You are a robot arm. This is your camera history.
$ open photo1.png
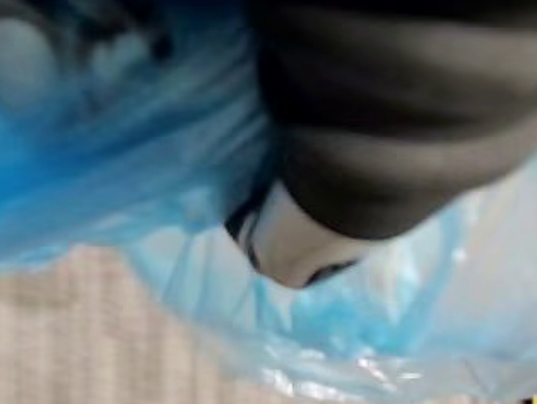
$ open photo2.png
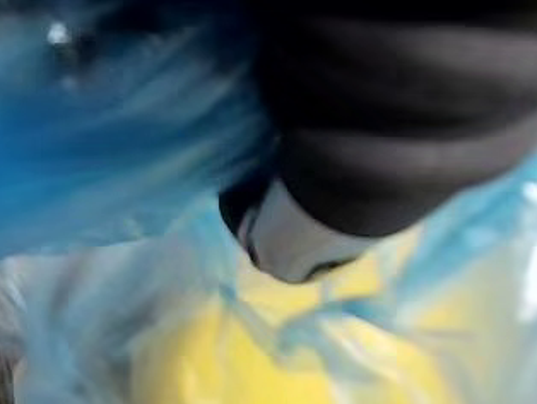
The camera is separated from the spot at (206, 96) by 7.6 cm.
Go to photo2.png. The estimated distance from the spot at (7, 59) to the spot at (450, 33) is 6.5 cm.
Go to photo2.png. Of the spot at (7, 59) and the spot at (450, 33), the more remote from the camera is the spot at (7, 59).
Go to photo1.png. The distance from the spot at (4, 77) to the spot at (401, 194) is 7.2 cm.
